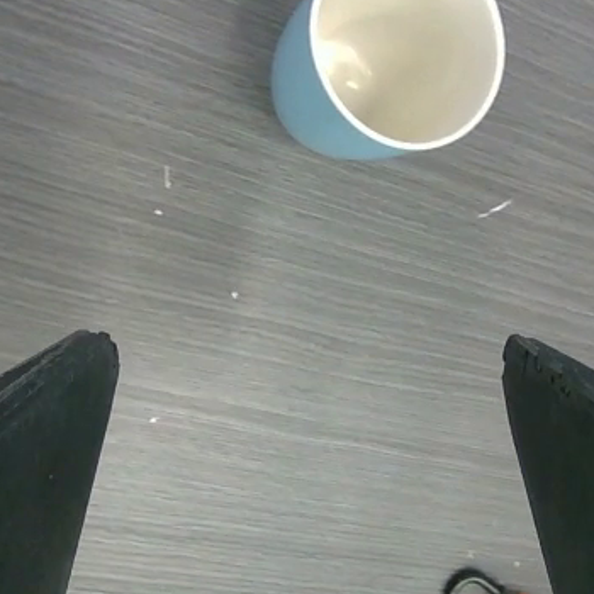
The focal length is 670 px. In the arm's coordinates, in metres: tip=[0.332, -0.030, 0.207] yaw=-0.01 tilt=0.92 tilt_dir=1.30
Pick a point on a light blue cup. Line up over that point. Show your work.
Light blue cup: pixel (387, 60)
Spot straight below the gripper: (185, 300)
Offset right in the picture ≈ 0.096 m
Offset up in the picture ≈ 0.121 m
Picture right, in the arm's axes = (cos(yaw), sin(yaw)) = (cos(-0.01), sin(-0.01)) = (1.000, -0.010)
Picture up, in the arm's axes = (-sin(yaw), cos(yaw)) = (0.010, 1.000)
Move = offset right × picture right + offset up × picture up = 0.096 × (1.000, -0.010) + 0.121 × (0.010, 1.000) = (0.097, 0.120) m
New position = tip + move = (0.332, -0.030) + (0.097, 0.120) = (0.429, 0.090) m
Distance to move = √(0.097² + 0.120²) = 0.154 m
Lined up before the move (within 0.02 m)? 0.154 ≥ 0.02, so no
